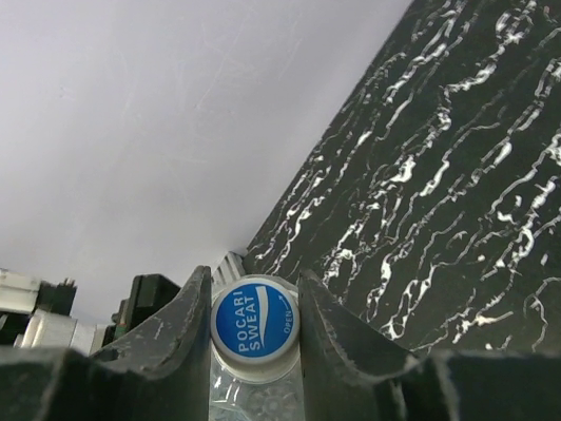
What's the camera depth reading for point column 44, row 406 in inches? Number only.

1.5

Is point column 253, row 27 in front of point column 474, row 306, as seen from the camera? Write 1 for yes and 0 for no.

0

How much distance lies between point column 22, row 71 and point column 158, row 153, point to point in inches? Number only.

9.4

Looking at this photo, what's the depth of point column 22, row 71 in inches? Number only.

24.2

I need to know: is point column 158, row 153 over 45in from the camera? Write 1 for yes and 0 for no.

0

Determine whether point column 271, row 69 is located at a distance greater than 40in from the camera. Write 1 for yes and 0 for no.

0

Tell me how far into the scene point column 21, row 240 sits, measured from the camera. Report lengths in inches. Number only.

28.6

